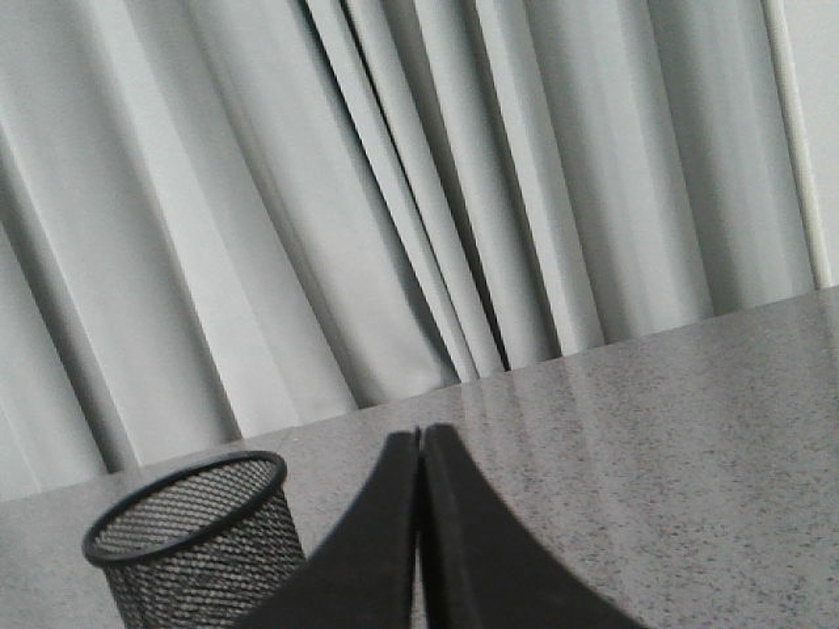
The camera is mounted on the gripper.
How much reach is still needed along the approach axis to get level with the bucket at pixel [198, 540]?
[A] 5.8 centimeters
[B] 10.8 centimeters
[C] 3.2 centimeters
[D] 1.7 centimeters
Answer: [B]
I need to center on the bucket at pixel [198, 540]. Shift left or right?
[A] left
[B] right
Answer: [A]
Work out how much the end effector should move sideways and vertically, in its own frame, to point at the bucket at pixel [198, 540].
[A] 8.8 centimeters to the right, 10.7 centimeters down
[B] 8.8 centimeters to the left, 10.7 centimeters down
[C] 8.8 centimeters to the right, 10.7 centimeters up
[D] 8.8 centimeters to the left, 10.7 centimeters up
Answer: [B]
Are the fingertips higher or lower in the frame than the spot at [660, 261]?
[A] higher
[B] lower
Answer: [B]
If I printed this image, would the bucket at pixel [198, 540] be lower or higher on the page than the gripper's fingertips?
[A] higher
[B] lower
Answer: [B]
